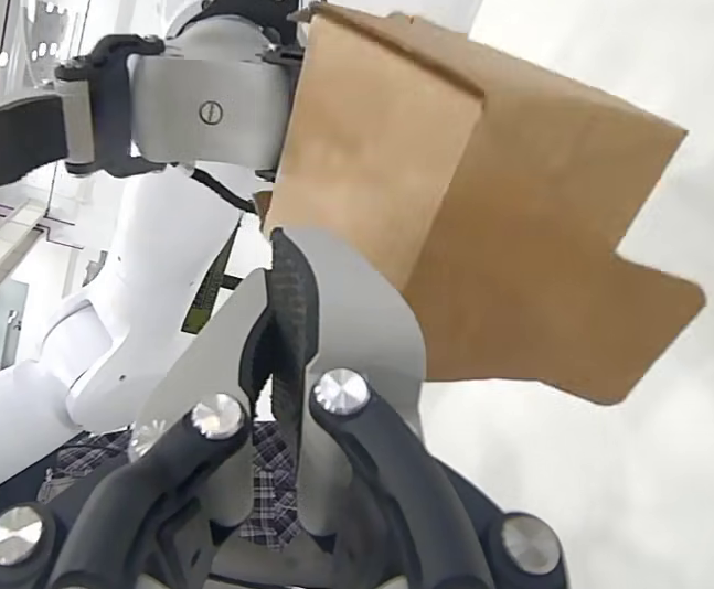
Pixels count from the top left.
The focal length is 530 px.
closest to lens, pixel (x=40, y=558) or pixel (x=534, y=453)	Pixel (x=40, y=558).
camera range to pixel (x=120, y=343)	42.2 cm.
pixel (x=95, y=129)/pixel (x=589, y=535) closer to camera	Pixel (x=95, y=129).
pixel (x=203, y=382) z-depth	9.2 cm.
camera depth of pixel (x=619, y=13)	38.4 cm.
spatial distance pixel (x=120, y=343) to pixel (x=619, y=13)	46.0 cm.
